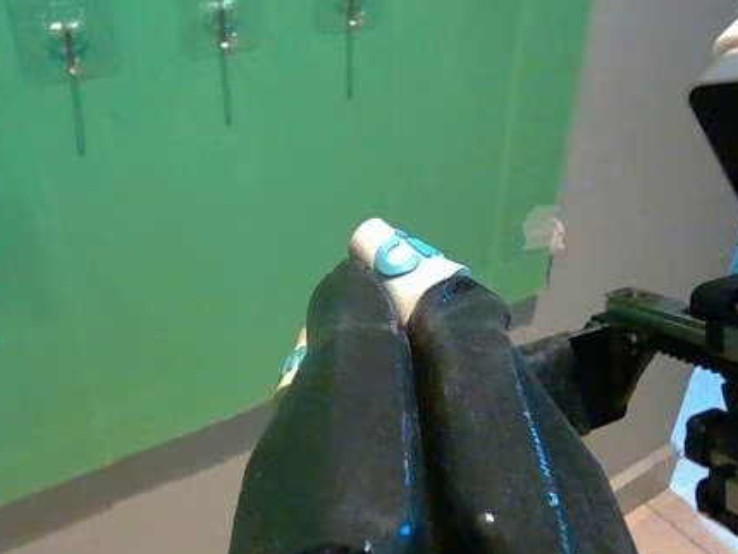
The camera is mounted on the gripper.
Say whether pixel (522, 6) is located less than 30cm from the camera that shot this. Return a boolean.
False
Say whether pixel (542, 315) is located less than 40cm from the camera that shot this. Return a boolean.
False
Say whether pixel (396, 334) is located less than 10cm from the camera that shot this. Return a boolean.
True
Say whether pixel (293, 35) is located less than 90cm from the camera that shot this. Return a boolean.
True
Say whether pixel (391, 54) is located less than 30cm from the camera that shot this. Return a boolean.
False
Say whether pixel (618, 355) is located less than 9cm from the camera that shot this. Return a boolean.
False
